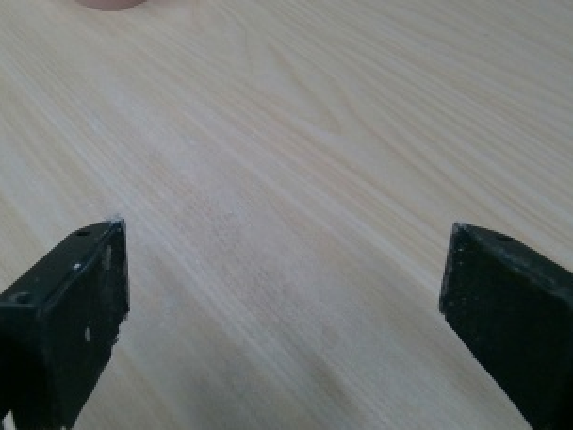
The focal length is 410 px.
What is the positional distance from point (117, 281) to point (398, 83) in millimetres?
179

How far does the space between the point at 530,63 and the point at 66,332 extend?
27.3 centimetres

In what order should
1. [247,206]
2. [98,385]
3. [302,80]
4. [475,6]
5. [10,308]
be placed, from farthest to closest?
[475,6] > [302,80] > [247,206] > [98,385] > [10,308]

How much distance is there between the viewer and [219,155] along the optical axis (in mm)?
168

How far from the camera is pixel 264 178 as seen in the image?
16.6 cm

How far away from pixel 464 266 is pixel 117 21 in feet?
0.652

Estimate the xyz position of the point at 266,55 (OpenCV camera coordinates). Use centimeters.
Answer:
(-1.0, -8.1, 20.8)

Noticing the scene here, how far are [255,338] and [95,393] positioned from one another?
5.0 centimetres

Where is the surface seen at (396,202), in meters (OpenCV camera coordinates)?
(0.045, -0.005, 0.173)

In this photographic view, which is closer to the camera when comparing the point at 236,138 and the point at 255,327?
the point at 255,327

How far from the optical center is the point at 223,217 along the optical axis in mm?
153

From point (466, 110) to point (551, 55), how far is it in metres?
0.088

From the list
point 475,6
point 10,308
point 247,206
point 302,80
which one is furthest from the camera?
point 475,6

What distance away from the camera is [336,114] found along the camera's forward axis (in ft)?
0.638

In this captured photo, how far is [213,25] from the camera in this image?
8.39 inches

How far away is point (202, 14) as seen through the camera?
0.217 m

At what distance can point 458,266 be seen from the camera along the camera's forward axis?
3.75 inches

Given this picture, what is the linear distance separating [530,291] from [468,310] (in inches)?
0.72

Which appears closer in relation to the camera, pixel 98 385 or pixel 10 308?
pixel 10 308

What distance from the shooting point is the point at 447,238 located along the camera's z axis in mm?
169

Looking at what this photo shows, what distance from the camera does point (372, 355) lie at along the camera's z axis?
0.137 meters

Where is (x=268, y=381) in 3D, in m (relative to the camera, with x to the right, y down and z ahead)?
(-0.006, 0.051, 0.126)

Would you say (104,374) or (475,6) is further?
(475,6)
